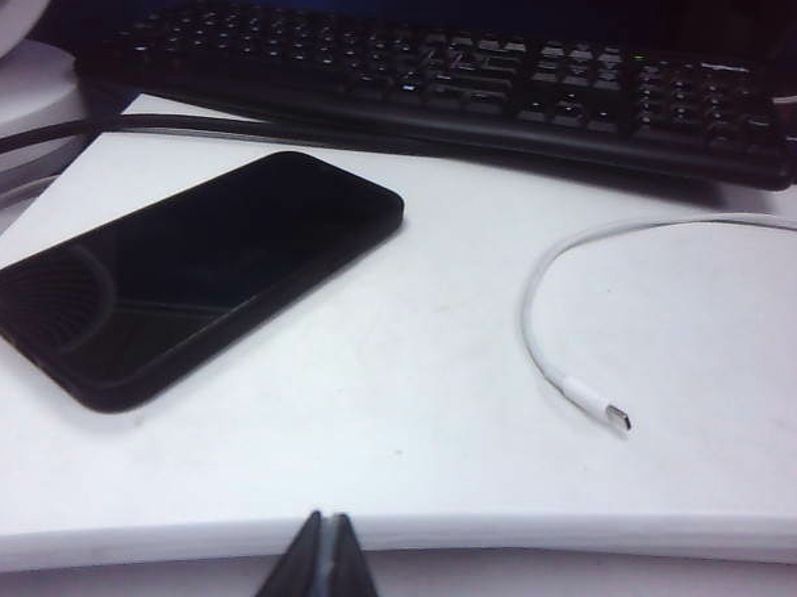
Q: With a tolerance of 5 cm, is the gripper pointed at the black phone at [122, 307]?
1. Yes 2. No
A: 2
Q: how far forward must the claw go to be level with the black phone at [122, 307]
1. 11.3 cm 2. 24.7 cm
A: 1
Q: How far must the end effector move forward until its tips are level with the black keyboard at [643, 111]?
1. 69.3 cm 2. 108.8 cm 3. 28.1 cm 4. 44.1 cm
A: 3
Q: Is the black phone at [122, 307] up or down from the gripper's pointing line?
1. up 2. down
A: 2
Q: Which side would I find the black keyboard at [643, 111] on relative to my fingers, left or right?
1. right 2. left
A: 1
